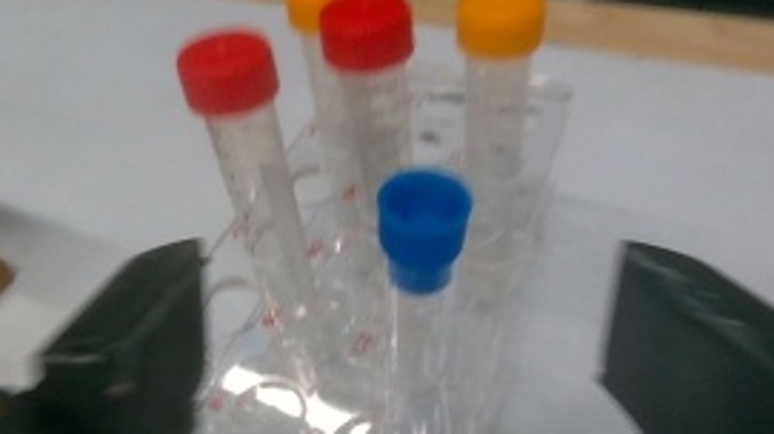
If a vertical line is drawn on the image halfway between the red cap located at <227, 61> and the blue cap located at <424, 195>, is the blue cap located at <424, 195> to its right or left? Right
A robot computes the horizontal offset from the blue cap located at <424, 195> to the red cap located at <227, 61> in image pixels, with x increasing rightward. Is that offset positive or negative? Negative
